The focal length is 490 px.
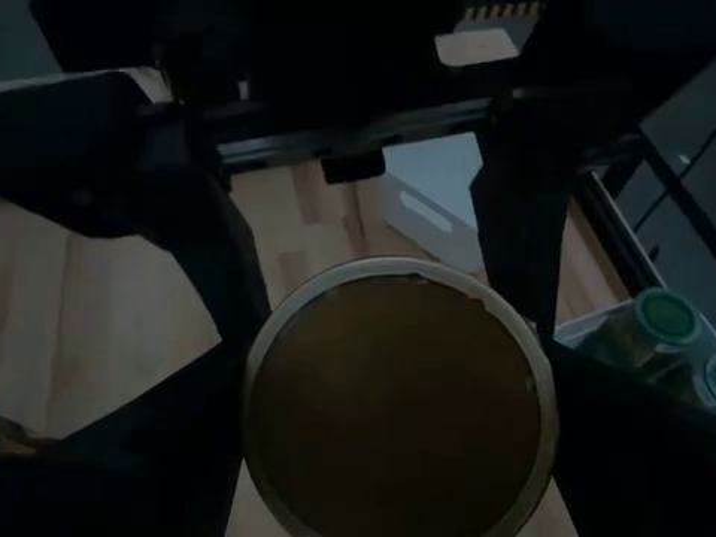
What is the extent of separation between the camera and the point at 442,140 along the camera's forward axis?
1.485ft

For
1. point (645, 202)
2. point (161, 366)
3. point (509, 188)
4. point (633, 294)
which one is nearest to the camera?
point (509, 188)

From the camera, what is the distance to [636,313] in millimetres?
334

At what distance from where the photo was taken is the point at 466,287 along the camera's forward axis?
0.294 feet

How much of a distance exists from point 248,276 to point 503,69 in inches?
3.55

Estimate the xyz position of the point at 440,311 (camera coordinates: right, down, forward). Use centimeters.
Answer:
(1.5, 0.8, 9.0)

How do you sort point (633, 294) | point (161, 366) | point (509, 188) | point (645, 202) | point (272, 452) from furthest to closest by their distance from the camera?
point (645, 202) → point (633, 294) → point (161, 366) → point (509, 188) → point (272, 452)

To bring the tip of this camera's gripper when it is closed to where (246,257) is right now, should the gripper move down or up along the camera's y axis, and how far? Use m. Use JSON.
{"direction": "up", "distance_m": 0.022}

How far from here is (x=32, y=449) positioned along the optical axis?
1.036ft

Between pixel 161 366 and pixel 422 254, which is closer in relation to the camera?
pixel 161 366

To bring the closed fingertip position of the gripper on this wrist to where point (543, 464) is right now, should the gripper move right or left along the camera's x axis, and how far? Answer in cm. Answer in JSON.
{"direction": "right", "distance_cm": 2.5}

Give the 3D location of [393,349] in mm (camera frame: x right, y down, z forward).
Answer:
(6, 15, 90)

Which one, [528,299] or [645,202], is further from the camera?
[645,202]

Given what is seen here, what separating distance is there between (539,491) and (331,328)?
0.154ft

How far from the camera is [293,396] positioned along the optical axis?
0.300 ft

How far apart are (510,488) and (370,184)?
0.460 meters

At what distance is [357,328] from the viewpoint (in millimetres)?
91

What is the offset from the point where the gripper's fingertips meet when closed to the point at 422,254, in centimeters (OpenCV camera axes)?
(5.5, -3.3, 37.2)

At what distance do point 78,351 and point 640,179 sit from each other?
1.810 meters

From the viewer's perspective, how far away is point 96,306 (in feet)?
1.429

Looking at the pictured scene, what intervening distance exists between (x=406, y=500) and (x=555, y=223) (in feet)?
0.271

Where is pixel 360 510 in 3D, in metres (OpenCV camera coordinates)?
(0.000, 0.045, 0.089)

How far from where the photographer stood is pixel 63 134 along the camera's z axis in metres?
0.109

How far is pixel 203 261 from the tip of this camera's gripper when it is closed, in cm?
5.5

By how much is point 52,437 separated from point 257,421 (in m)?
0.374

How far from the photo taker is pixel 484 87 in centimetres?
13.4
